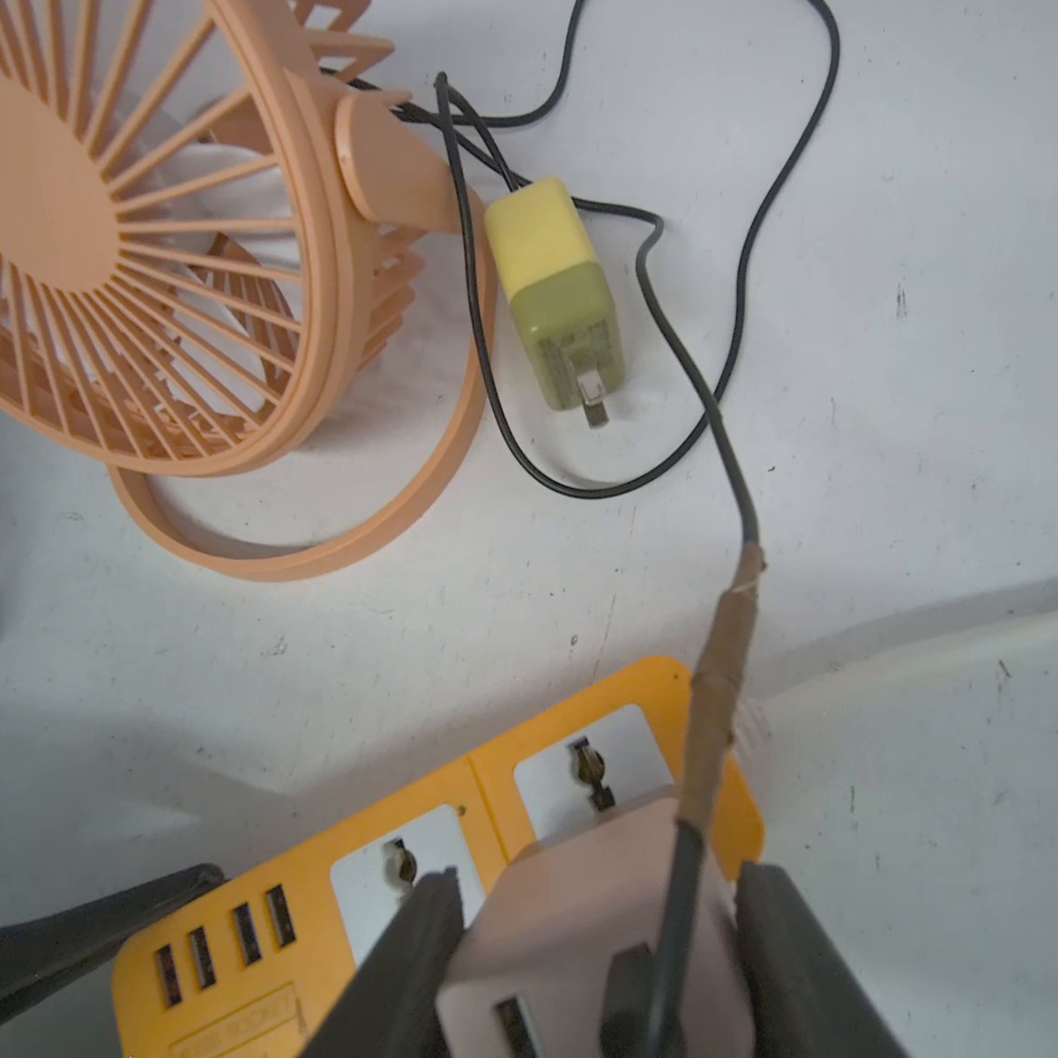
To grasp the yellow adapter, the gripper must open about 1 in.
